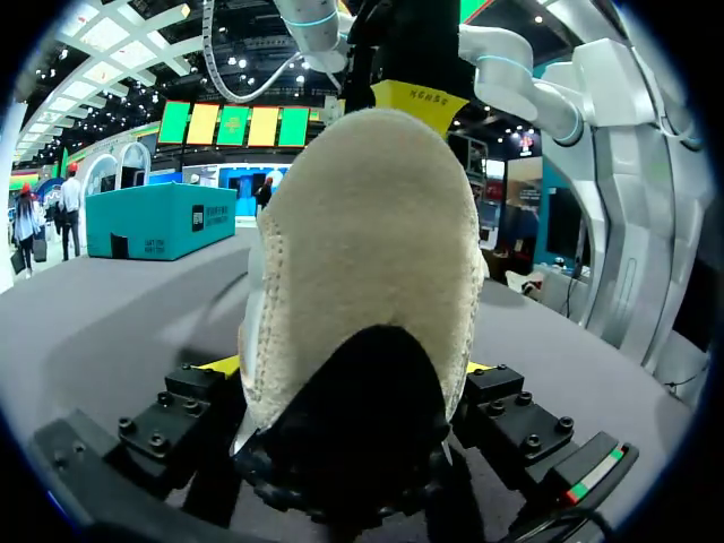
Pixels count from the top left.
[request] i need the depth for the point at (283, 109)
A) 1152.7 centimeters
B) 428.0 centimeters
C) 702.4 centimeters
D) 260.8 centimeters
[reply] B
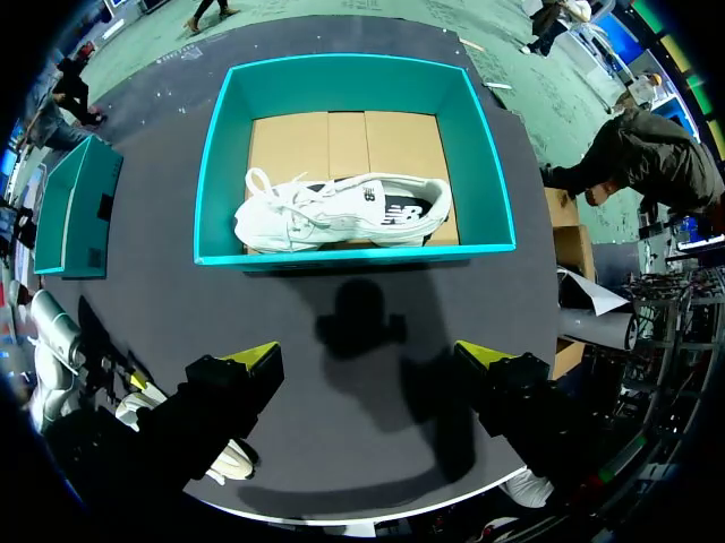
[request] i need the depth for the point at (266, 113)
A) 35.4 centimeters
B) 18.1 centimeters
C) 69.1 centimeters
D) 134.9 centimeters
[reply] A
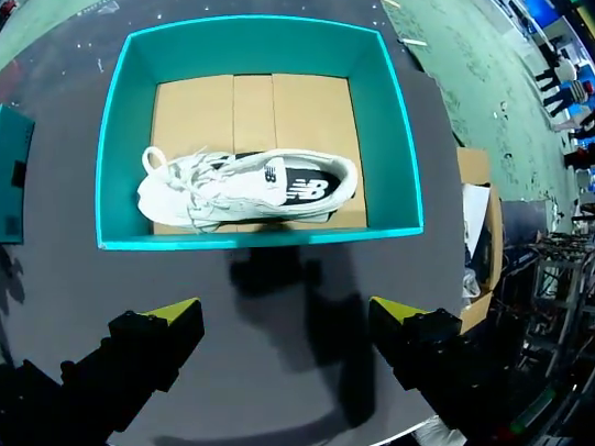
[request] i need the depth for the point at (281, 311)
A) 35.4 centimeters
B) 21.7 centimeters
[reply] A
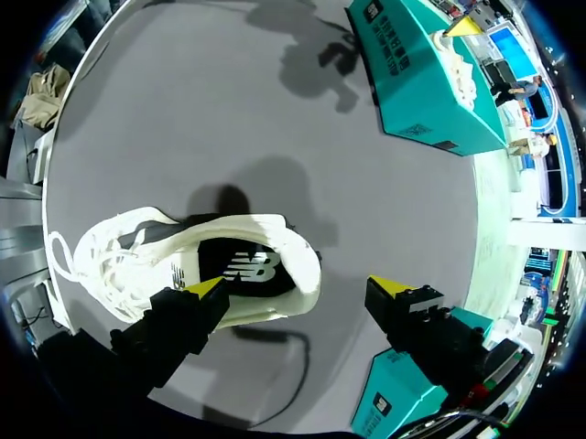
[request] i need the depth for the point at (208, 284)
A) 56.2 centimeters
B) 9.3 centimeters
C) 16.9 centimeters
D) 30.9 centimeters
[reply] B
